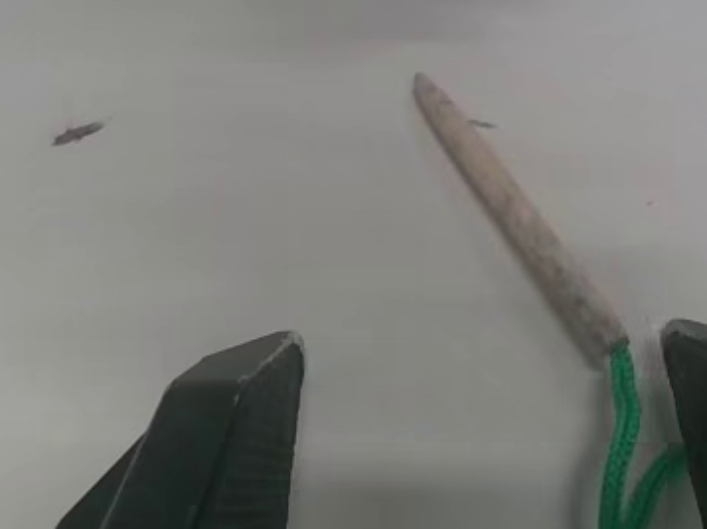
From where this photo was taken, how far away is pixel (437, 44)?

About 125mm

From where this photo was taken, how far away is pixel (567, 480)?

About 94mm

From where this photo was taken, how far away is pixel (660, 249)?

About 106mm

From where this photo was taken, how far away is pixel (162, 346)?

About 102mm

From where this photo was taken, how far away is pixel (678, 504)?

About 92mm

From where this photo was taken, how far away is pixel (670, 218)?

About 108mm

